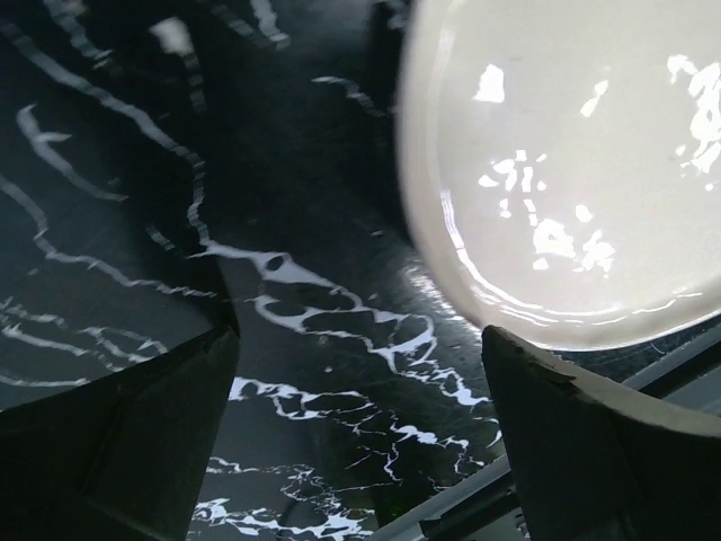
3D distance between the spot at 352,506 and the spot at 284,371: 13.5 cm
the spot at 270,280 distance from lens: 14.1 cm
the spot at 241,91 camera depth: 10.4 cm
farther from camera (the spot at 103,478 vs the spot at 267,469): The spot at 267,469
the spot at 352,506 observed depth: 25.7 cm
